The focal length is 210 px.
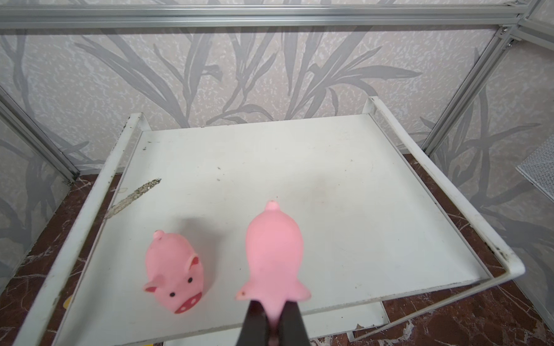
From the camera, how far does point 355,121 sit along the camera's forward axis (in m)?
0.272

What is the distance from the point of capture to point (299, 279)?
15.1 cm

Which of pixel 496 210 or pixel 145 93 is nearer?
pixel 145 93

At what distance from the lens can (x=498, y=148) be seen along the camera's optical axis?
556 mm

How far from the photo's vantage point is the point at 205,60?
49.0 cm

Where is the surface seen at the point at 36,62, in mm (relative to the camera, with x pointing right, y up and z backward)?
(-530, 228, -448)

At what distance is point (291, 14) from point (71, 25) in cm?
42.3

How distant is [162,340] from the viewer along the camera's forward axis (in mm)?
130

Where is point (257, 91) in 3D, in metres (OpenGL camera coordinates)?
(-0.053, 0.206, -0.560)

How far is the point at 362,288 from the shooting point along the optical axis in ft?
0.486

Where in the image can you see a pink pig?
(272, 257)

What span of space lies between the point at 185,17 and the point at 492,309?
2.725 feet

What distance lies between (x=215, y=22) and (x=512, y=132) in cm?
74.0

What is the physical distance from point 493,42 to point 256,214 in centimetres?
73.4

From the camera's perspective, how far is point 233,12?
40.3 cm

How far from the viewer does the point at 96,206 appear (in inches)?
6.07

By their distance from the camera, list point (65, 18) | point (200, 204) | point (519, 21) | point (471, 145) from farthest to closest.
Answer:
point (471, 145) → point (519, 21) → point (65, 18) → point (200, 204)

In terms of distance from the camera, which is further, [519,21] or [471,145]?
[471,145]
